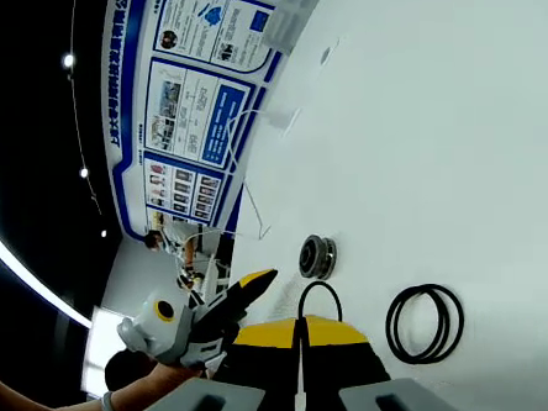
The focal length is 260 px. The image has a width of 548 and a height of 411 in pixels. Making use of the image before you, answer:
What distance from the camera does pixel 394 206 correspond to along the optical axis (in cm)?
16.9

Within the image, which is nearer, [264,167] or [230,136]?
[264,167]

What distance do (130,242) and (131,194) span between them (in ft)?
4.377

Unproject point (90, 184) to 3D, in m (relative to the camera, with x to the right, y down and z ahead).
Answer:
(-2.689, -0.268, 3.122)

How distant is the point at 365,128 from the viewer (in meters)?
0.233

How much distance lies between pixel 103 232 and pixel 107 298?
1.141 metres

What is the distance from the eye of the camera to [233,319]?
29.5 centimetres

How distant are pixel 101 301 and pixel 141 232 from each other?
4.832ft

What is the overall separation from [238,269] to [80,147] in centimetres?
312.6

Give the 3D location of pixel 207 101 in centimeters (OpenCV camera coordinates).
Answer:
(-65.3, -98.4, 232.0)

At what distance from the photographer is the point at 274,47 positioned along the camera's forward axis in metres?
0.945

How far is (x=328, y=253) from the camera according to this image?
0.750ft

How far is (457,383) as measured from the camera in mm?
78

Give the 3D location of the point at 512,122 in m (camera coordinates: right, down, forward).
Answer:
(0.116, -0.040, 0.083)

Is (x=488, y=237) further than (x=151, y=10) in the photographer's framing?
No

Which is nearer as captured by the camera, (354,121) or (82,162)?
(354,121)

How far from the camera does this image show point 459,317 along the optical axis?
0.092 meters

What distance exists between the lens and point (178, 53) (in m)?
1.922

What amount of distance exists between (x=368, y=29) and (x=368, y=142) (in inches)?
7.64

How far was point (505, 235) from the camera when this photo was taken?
0.081 meters

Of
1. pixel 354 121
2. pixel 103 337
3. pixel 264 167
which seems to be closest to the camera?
pixel 354 121

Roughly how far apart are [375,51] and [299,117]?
10.52 inches

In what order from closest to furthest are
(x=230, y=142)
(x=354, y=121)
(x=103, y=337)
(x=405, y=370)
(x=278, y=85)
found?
(x=405, y=370)
(x=354, y=121)
(x=278, y=85)
(x=230, y=142)
(x=103, y=337)
